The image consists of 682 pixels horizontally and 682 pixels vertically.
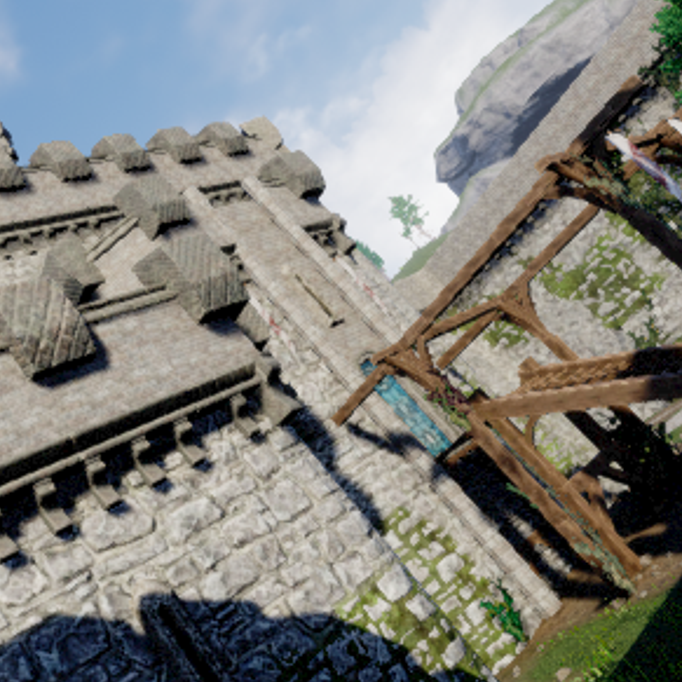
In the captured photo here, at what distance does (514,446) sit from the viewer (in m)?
20.6

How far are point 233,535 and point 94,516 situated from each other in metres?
2.53

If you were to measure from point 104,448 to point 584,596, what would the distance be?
13.9 metres

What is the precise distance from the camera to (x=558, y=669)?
16.5 meters

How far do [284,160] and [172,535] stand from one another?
18.9 meters

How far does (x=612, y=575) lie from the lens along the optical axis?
696 inches

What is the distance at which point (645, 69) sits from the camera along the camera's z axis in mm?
41452

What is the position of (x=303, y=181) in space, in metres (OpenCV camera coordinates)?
(-1.59, -5.83, 28.30)

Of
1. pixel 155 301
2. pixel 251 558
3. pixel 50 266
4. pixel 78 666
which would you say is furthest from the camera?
pixel 50 266

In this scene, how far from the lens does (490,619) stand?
67.0 ft

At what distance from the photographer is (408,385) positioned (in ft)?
82.2

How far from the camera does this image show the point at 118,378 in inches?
526

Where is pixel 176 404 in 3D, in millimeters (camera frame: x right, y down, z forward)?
(-3135, 1205, 13774)

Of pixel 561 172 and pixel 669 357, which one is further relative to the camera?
pixel 669 357

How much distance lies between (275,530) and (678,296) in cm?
3591

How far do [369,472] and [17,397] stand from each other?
11.8m

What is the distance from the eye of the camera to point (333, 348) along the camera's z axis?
77.2ft

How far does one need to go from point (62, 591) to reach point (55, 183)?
20.6 metres

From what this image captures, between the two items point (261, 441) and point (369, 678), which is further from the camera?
point (261, 441)

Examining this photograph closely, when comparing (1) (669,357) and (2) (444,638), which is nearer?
(2) (444,638)

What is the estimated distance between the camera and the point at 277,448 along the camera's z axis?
14.9 m

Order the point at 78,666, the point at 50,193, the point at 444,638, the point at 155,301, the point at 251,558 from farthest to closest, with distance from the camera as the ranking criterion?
the point at 50,193, the point at 155,301, the point at 444,638, the point at 251,558, the point at 78,666

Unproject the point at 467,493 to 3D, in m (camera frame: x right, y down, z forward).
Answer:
(3.56, 4.58, 23.16)
